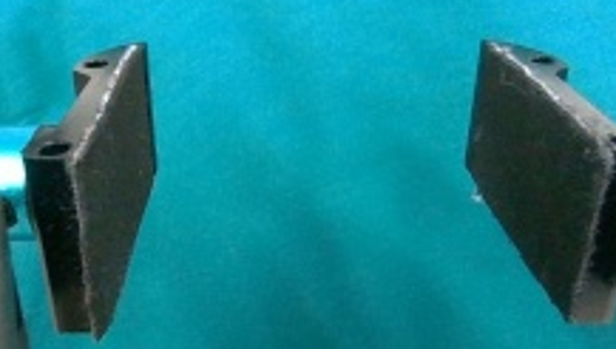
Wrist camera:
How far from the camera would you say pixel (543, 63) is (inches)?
4.8 in
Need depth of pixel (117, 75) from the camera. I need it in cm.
9.1 cm
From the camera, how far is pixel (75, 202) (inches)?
2.9 in
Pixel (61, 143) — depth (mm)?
74 mm
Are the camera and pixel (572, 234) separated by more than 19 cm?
no
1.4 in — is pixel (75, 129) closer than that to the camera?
no
